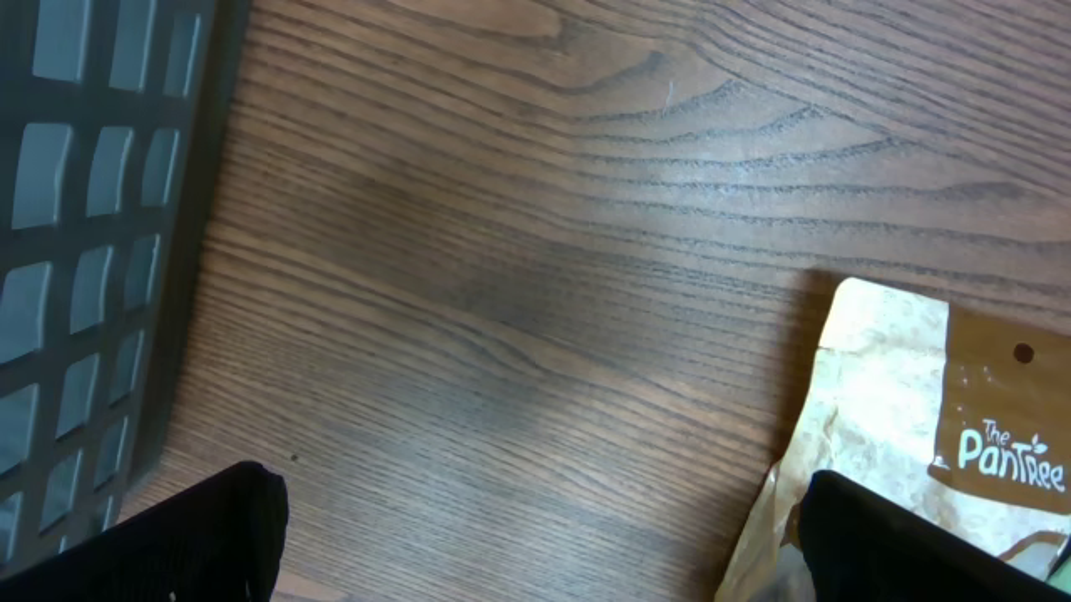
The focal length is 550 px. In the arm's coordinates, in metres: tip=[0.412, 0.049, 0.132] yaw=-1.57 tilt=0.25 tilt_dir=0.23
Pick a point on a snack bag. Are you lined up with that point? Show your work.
Snack bag: pixel (934, 418)
Going straight down, the gripper lands at: (555, 311)
Error right in the picture ≈ 0.152 m
Error up in the picture ≈ -0.037 m
Picture right, in the arm's axes = (cos(yaw), sin(yaw)) = (cos(-1.57), sin(-1.57)) = (0.001, -1.000)
Picture up, in the arm's axes = (-sin(yaw), cos(yaw)) = (1.000, 0.001)
Move = error right × picture right + error up × picture up = 0.152 × (0.001, -1.000) + (-0.037) × (1.000, 0.001) = (-0.037, -0.152) m
Target = tip + move = (0.412, 0.049) + (-0.037, -0.152) = (0.375, -0.103) m
Length of the move = √((-0.037)² + (-0.152)²) = 0.156 m
Lined up (within 0.02 m)? 0.156 ≥ 0.02, so no
